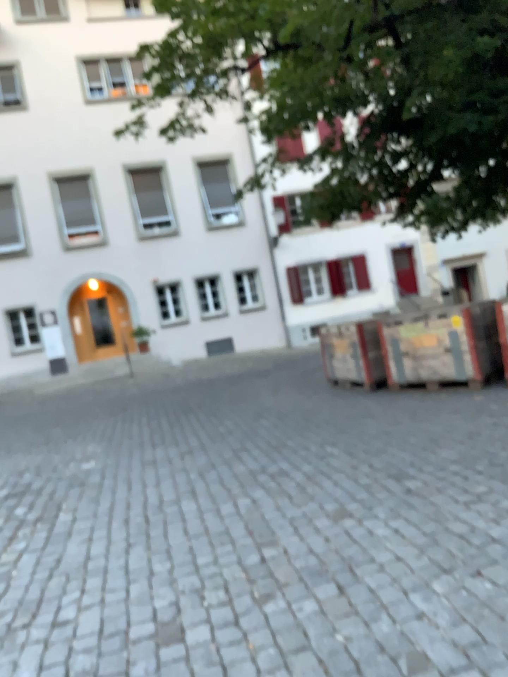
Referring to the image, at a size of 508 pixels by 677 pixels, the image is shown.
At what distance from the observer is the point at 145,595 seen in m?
2.86

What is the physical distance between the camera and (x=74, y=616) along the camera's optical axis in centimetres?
277

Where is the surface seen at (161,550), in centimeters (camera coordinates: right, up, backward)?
(-54, -129, -338)

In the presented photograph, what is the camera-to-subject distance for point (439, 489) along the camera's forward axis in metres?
3.67

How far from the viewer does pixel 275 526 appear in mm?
3480

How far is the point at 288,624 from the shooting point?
241cm

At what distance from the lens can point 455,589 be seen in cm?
247

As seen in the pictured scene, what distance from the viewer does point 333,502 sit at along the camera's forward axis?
3732 mm

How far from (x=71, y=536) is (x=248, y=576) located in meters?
1.55

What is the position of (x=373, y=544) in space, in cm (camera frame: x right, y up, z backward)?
(63, -112, -302)

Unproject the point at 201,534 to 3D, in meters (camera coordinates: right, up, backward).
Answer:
(-0.32, -1.25, -3.54)

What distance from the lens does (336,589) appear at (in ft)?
8.59

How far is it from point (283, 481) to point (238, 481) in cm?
39

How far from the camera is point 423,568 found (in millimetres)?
2688
